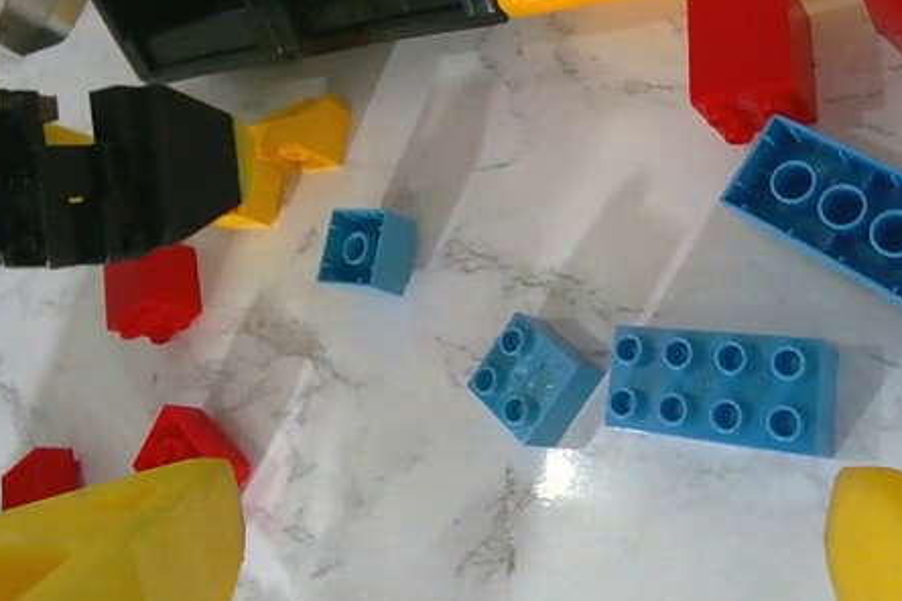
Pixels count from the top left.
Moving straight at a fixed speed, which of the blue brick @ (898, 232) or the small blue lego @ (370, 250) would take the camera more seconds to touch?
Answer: The small blue lego.
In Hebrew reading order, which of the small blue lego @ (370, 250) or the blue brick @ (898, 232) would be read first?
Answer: The blue brick.
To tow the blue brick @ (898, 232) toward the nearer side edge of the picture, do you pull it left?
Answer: No.
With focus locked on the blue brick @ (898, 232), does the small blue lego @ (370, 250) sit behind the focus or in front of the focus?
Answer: Behind the focus.
